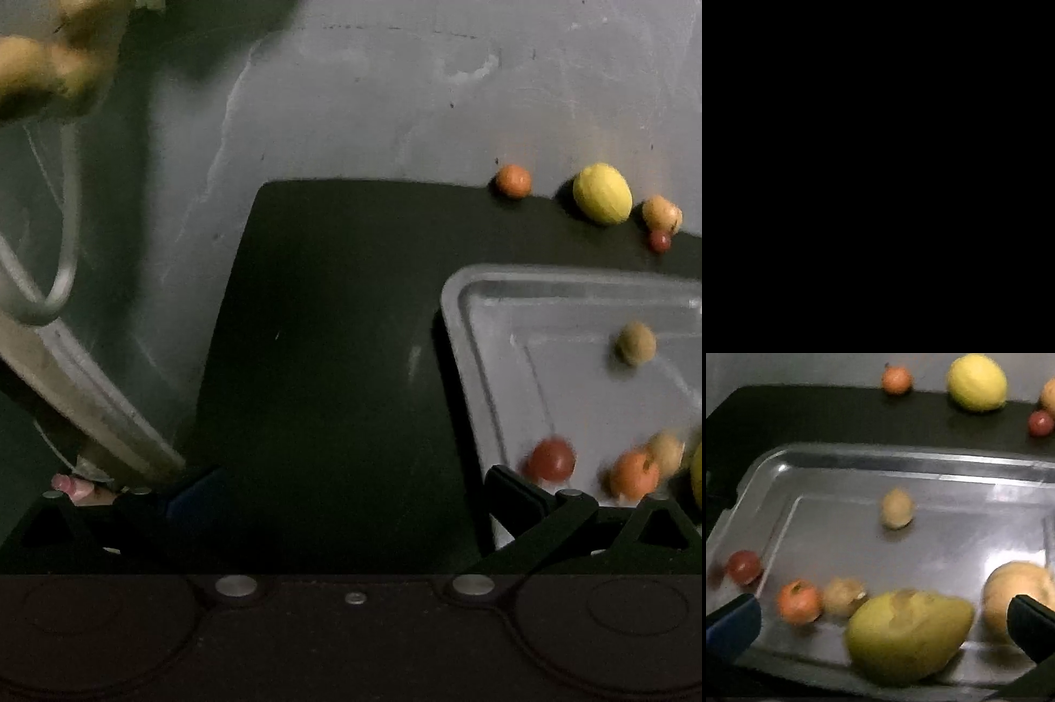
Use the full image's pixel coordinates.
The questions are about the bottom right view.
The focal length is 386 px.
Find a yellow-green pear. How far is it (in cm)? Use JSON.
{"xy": [907, 638], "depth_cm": 18.4}
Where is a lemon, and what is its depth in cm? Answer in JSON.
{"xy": [977, 381], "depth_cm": 34.0}
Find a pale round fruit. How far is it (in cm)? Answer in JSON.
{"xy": [1013, 579], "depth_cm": 20.1}
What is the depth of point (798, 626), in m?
0.23
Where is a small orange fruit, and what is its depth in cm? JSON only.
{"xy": [897, 380], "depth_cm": 40.4}
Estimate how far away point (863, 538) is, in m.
0.27
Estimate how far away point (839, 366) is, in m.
0.43
